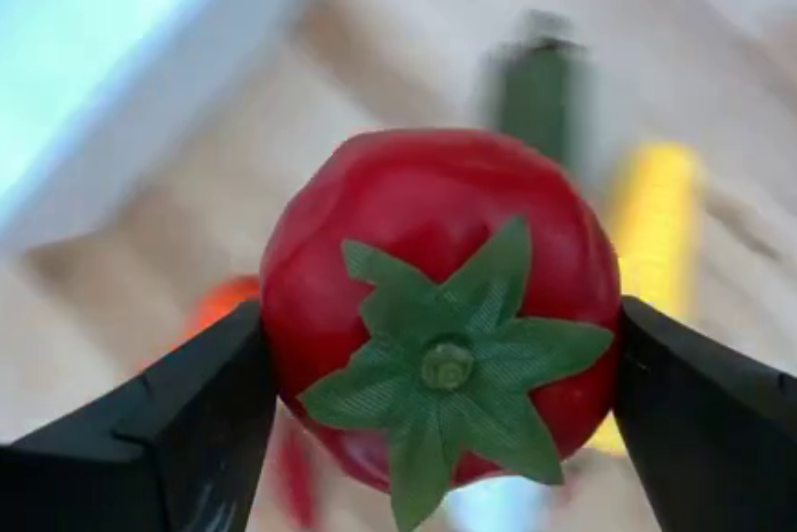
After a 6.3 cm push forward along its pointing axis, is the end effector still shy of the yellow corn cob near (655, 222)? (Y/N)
Y.
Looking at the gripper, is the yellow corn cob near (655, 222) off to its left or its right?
right
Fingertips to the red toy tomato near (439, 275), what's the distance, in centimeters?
2.8
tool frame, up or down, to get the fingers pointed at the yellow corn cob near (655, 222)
down
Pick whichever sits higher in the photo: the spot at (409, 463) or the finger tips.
The finger tips.
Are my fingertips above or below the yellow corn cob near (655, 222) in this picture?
Below.
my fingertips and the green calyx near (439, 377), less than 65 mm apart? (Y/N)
Y.
